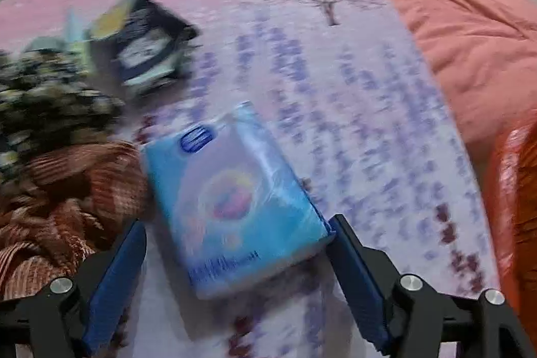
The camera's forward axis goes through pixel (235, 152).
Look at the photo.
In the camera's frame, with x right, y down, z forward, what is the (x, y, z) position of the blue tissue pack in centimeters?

(0.2, 2.5, 10.7)

